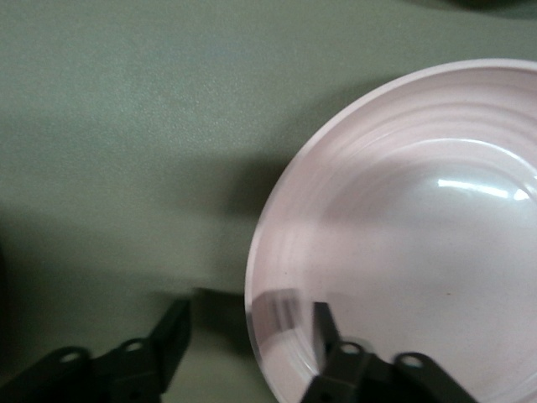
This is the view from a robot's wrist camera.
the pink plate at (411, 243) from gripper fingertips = 9 cm
